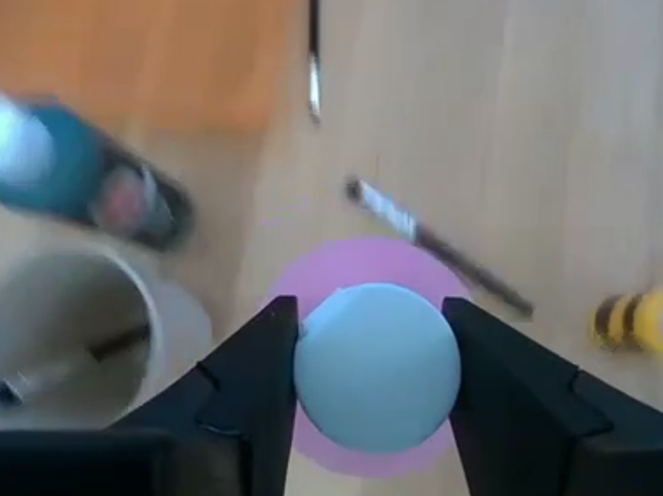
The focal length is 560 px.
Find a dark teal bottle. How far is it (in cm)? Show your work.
Pixel: (56, 172)
Edge pixels: (56, 217), (83, 122)
Apparent size = √((83 − 56)² + (217 − 122)²) = 99 px
Actual size ≈ 4.2 cm
Depth = focal length × actual size ÷ apparent size = 560 × 4.2 ÷ 99 = 23.8 cm
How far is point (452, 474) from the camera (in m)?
0.315
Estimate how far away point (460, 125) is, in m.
0.350
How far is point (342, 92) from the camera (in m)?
0.363
